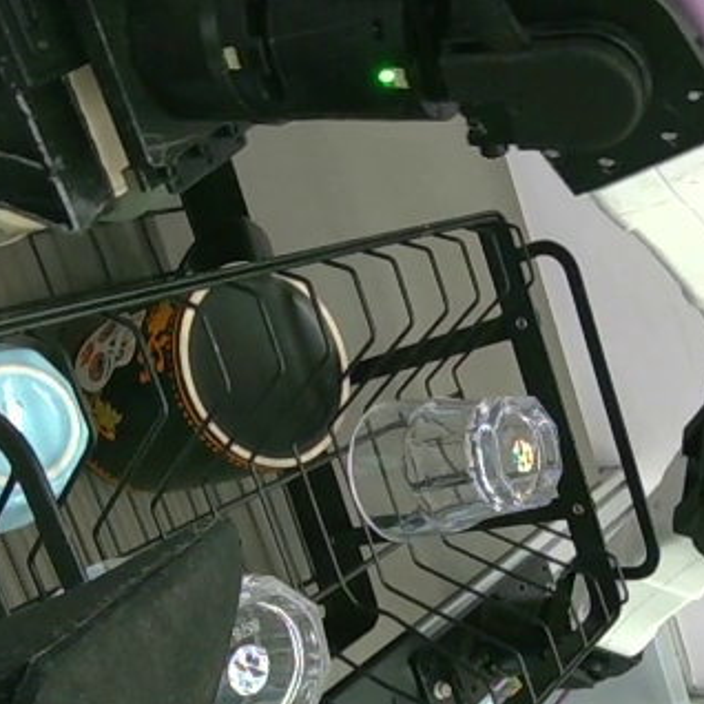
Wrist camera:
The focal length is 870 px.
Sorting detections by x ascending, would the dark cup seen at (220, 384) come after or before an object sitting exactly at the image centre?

before

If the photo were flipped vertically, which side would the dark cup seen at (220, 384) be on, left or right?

left

